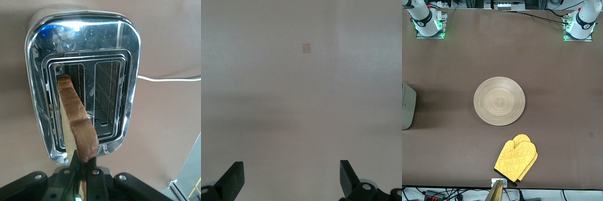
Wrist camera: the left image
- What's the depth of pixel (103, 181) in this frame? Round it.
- Approximately 11 cm.
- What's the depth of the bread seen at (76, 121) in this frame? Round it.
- Approximately 15 cm.
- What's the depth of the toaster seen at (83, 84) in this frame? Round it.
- Approximately 23 cm.
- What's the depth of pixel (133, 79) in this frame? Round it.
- Approximately 25 cm.
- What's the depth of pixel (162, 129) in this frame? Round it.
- Approximately 65 cm.
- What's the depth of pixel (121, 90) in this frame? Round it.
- Approximately 26 cm.
